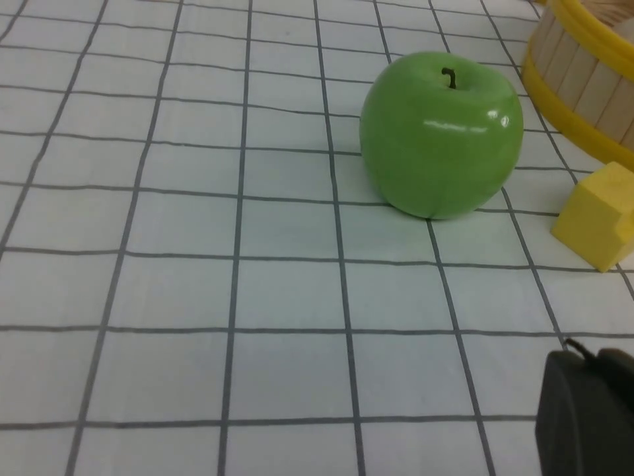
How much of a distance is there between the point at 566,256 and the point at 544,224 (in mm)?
23

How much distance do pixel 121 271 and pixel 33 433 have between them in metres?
0.073

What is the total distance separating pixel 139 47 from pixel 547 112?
0.261m

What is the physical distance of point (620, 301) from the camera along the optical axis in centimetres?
27.8

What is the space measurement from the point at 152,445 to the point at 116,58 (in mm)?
246

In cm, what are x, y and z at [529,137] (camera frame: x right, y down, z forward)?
(13.3, -6.3, 36.6)

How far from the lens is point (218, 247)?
0.271 meters

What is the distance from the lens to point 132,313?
0.794 ft

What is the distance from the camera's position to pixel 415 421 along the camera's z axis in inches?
8.73

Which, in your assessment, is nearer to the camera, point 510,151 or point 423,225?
point 510,151

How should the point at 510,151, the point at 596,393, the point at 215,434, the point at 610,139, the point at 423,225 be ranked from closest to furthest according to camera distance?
the point at 596,393
the point at 215,434
the point at 510,151
the point at 423,225
the point at 610,139

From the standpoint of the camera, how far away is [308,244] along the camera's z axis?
0.915 feet

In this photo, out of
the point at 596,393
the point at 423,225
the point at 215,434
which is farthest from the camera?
the point at 423,225

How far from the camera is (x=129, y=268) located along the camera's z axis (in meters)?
0.258

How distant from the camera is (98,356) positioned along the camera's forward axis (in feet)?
0.744

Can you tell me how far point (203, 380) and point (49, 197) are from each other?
0.392 ft

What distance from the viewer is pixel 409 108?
260 mm

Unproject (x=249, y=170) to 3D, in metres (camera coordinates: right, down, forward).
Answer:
(-0.034, -0.035, 0.310)

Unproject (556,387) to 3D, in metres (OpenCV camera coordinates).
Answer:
(0.043, 0.027, 0.104)

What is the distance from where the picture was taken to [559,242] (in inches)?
11.87

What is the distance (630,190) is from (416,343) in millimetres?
134

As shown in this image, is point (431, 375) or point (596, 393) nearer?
point (596, 393)
